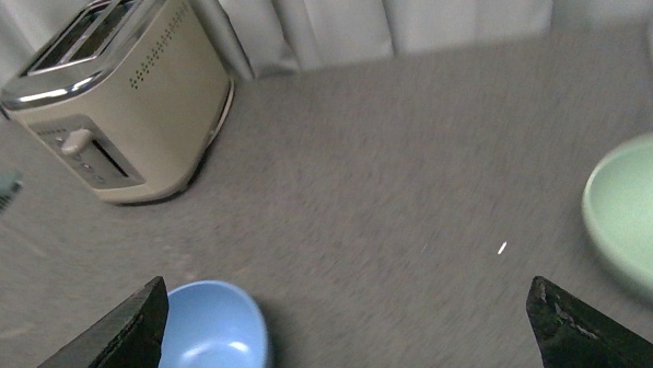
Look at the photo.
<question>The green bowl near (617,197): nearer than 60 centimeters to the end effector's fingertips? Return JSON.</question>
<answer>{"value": true}</answer>
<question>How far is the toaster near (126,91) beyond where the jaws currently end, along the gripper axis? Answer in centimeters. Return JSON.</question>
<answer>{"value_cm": 35.9}</answer>
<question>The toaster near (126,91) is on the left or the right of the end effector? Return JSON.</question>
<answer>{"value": "left"}</answer>
